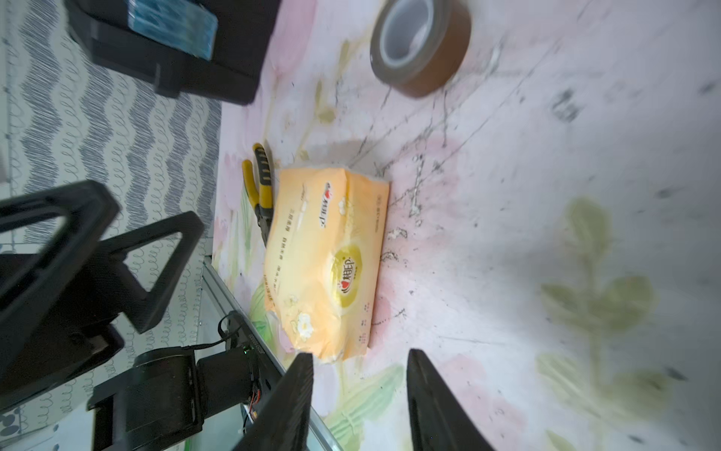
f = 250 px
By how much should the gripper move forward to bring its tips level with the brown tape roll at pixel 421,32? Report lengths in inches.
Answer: 4 inches
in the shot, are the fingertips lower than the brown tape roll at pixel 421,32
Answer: yes
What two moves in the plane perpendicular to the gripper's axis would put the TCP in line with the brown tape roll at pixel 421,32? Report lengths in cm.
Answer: right by 3 centimetres; up by 11 centimetres
